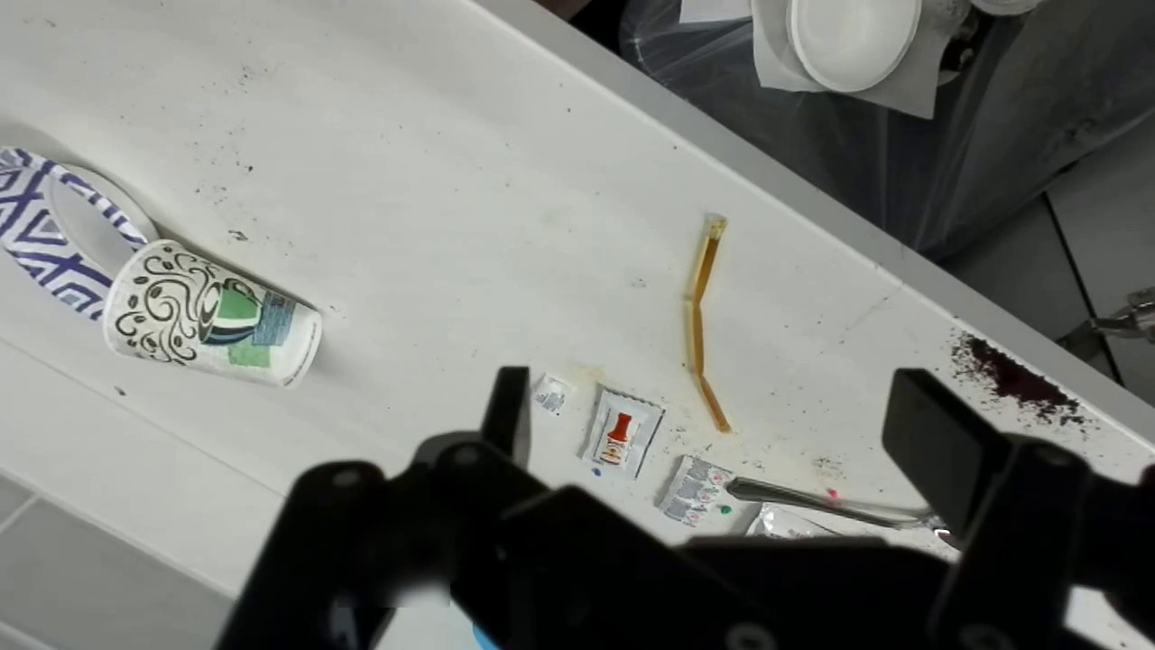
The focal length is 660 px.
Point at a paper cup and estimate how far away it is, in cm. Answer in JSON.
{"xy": [213, 317], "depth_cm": 45.5}
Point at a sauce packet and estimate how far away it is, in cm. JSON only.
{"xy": [622, 436], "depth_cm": 46.2}
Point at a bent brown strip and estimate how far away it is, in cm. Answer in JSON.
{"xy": [697, 334], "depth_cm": 38.6}
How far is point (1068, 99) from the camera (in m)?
0.548
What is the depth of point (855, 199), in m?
0.678
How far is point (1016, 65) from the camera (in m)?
0.601
